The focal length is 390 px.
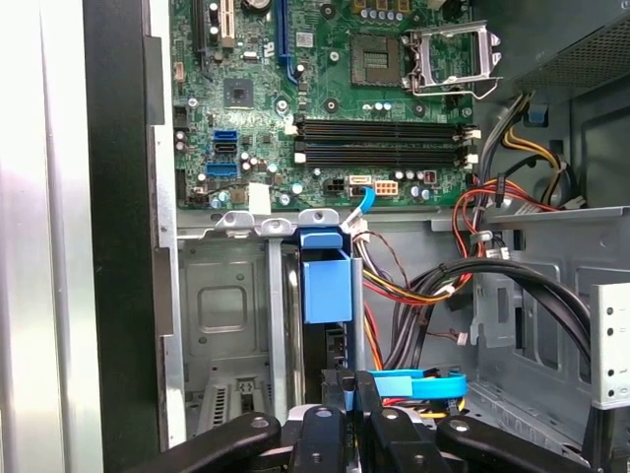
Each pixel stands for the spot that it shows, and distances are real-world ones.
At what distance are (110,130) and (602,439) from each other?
27.8cm

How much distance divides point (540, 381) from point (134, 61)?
0.31 m

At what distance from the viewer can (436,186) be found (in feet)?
1.09

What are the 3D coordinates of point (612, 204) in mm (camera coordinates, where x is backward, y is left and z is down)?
(-330, -256, -31)

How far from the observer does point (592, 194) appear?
35.0 cm

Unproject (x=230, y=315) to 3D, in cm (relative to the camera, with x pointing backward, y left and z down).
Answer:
(-31.4, 6.8, 6.0)

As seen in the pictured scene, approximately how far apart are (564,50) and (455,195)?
0.13 meters

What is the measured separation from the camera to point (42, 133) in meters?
0.29

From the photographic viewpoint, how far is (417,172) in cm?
32.0

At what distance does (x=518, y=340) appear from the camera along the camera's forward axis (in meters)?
0.32

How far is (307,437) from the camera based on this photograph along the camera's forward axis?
0.10m

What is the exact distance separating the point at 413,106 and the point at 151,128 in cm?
24.6

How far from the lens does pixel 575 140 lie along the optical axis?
0.36 meters

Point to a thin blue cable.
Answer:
(413, 382)

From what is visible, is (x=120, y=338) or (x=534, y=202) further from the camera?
(x=534, y=202)

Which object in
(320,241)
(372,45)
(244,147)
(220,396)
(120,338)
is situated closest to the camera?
(120,338)

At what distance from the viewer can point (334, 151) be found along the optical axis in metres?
0.31

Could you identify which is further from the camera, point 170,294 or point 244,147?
point 244,147
